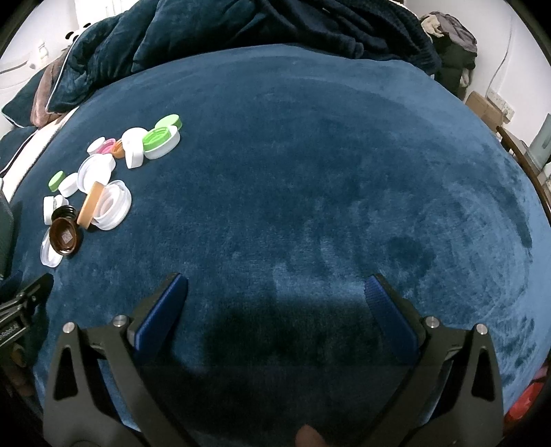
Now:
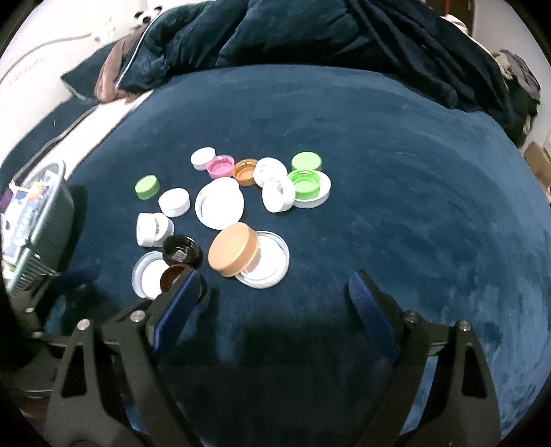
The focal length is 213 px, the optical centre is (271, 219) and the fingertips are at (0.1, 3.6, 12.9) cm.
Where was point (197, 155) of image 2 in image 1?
[92, 145]
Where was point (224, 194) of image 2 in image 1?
[100, 166]
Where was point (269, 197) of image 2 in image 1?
[129, 158]
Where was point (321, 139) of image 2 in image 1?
[190, 105]
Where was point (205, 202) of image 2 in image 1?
[85, 175]
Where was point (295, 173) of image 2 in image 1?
[152, 132]
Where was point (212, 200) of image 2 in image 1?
[91, 173]
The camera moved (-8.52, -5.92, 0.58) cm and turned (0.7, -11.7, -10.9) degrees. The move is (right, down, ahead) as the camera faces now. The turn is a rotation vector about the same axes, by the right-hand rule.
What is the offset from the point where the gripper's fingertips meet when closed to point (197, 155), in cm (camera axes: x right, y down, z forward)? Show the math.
In image 1: (92, 145)
Lens distortion: too large to triangulate
Depth by eye ≈ 23.4 cm
Right of the camera ≈ -8.8 cm
Down from the camera ≈ -7.6 cm
Offset = (right, down, depth) - fingertips = (-8.8, -7.6, 23.4) - (0.1, 3.6, 12.9) = (-8.9, -11.2, 10.5) cm
If I closed now, would that point be between the fingertips? no
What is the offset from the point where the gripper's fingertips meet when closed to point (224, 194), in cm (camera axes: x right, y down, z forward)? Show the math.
In image 1: (100, 166)
Lens distortion: too large to triangulate
Depth by eye ≈ 18.8 cm
Right of the camera ≈ -4.3 cm
Down from the camera ≈ -2.3 cm
Offset = (right, down, depth) - fingertips = (-4.3, -2.3, 18.8) - (0.1, 3.6, 12.9) = (-4.4, -5.9, 5.9) cm
If I closed now, would that point be between the fingertips? no
